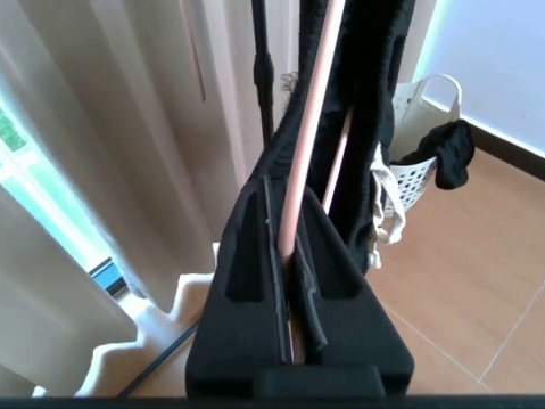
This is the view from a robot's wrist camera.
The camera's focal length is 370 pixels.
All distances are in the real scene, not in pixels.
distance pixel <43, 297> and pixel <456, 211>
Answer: Roughly 1.343 metres.
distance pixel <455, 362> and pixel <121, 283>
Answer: Roughly 1.070 metres.
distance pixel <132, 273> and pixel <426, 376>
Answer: Roughly 0.859 metres.
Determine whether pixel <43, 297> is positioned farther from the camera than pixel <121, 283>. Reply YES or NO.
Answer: NO.
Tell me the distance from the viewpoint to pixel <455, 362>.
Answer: Roughly 1.072 metres.
